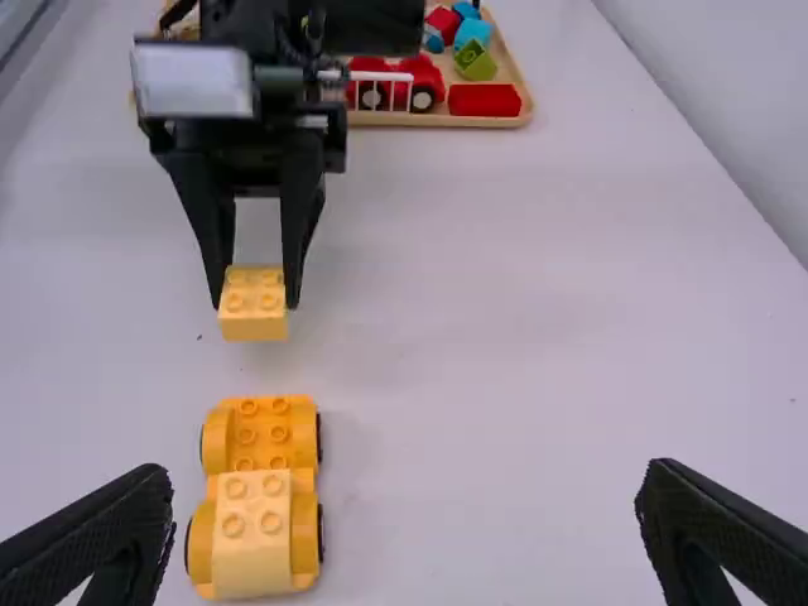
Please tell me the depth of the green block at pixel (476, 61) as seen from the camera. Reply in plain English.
The camera is 50.9cm from the green block at pixel (476, 61).
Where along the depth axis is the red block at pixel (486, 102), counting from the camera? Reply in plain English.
Roughly 46.5cm.
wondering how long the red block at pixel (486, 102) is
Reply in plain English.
Estimated 7.0cm.
